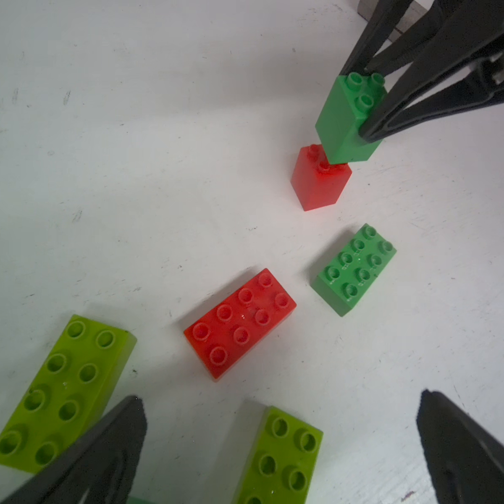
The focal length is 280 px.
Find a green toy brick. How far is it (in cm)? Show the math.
Location: (347, 277)
Edge pixels: (326, 301), (383, 238)
Size in pixels = √((383 − 326)² + (301 − 238)²) = 85 px
Physical size ≈ 6.3 cm
Depth = focal length × physical size / size in pixels = 280 × 6.3 / 85 = 20.8 cm
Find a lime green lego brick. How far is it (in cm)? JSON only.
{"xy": [67, 396], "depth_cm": 13.6}
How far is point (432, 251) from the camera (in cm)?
25.0
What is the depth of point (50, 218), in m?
0.194
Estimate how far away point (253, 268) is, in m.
0.208
